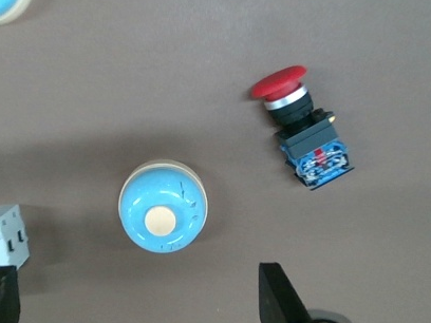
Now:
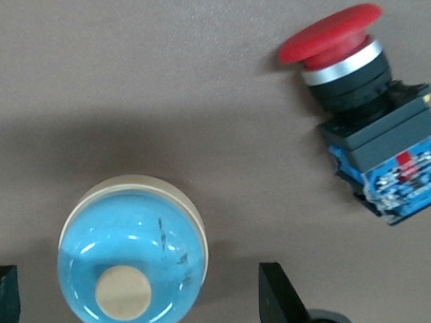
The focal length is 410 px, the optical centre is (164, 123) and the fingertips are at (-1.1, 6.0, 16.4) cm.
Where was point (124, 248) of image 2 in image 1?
[161, 197]
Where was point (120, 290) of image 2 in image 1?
[159, 219]
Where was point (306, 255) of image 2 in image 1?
[265, 210]
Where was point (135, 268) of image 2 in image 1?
[167, 208]
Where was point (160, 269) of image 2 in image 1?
[180, 209]
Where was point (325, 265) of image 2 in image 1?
[277, 216]
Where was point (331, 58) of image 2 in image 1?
[280, 95]
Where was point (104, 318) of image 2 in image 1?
[148, 235]
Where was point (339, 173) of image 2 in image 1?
[287, 162]
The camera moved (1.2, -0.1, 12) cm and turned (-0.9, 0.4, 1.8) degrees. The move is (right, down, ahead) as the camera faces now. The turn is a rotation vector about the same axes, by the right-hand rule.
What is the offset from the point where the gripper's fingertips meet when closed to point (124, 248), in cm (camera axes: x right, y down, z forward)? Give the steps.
Match in image 1: (161, 197)
Lens distortion: small
Without the rotation = (161, 197) rotated by (0.9, -0.4, -1.8) degrees = (160, 190)
Parallax in y = 190 - 248 = -58 px
Pixels from centre = 190 - 123 = 67 px
Depth = (focal length * move down - pixels from centre * move ahead) / parallax = (410 * (-0.1) - 67 * 12) / (-58) = (-41 - 804) / (-58) = -845 / (-58) = 14.6 cm
Right of the camera = (x - centre x) * depth / focal length = (124 - 164) * 14.6 / 410 = -1.4 cm
Down from the camera = (y - centre y) * depth / focal length = (248 - 123) * 14.6 / 410 = 4.5 cm
From the fingertips = (right, down, depth) - fingertips = (-1.4, 4.5, 14.6) - (-1.1, 6.0, 16.4) = (-0.3, -1.5, -1.8) cm
Between the fingers? maybe
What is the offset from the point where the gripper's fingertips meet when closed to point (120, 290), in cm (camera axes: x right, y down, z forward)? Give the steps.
Match in image 1: (159, 219)
Lens distortion: small
Without the rotation = (159, 219) rotated by (0.9, -0.4, -1.8) degrees = (159, 212)
Parallax in y = 212 - 290 = -78 px
Pixels from centre = 212 - 123 = 89 px
Depth = (focal length * move down - pixels from centre * move ahead) / parallax = (410 * (-0.1) - 89 * 12) / (-78) = (-41 - 1068) / (-78) = -1109 / (-78) = 14.2 cm
Right of the camera = (x - centre x) * depth / focal length = (120 - 164) * 14.2 / 410 = -1.5 cm
Down from the camera = (y - centre y) * depth / focal length = (290 - 123) * 14.2 / 410 = 5.8 cm
From the fingertips = (right, down, depth) - fingertips = (-1.5, 5.8, 14.2) - (-1.1, 6.0, 16.4) = (-0.4, -0.2, -2.2) cm
Between the fingers? yes
